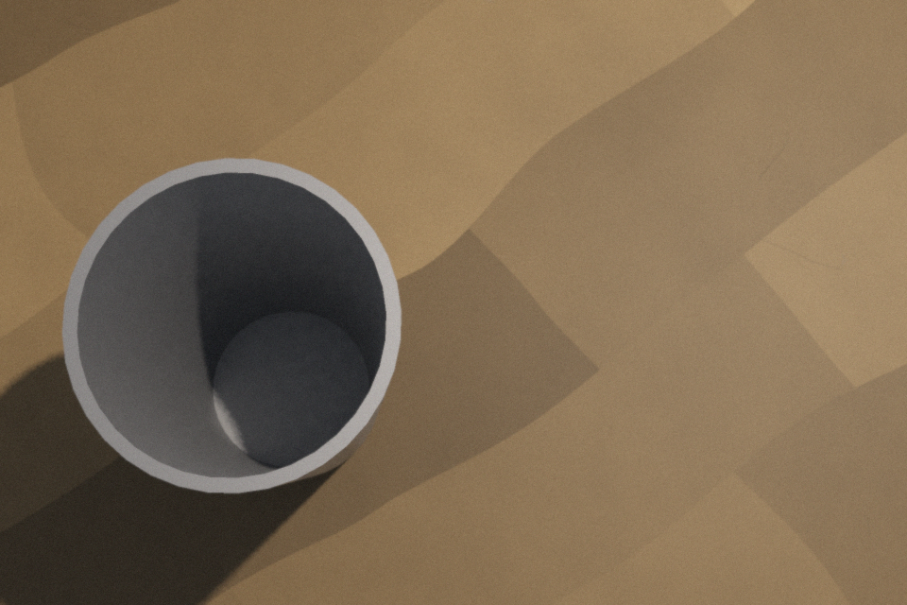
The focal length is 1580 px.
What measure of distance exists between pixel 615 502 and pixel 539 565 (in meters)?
0.026

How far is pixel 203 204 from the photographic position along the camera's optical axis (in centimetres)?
34.0

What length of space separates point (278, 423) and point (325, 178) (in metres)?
0.070

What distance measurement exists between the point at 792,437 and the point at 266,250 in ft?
0.499

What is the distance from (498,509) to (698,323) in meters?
0.074

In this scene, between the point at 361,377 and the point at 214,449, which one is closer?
the point at 214,449

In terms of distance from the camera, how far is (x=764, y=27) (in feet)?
1.464

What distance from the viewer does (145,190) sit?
32.5 centimetres

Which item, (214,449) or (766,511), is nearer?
(214,449)

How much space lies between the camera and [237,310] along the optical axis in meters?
0.414

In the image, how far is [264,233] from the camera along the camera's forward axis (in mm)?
364

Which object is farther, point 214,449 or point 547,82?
point 547,82

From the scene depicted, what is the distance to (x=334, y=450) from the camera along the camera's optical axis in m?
0.315

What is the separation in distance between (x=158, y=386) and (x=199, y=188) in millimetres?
62

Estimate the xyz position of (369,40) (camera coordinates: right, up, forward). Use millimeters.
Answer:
(-24, 74, 447)

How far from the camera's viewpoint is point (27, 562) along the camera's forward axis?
0.422 m

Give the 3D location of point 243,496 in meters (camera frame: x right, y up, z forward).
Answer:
(-0.056, -0.052, 0.424)

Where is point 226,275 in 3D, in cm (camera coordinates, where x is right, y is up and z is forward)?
(-5.5, 0.7, 38.7)

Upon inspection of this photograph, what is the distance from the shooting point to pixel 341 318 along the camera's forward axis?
0.415 m

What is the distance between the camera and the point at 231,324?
41.9 cm

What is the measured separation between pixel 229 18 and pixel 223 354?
9.7cm
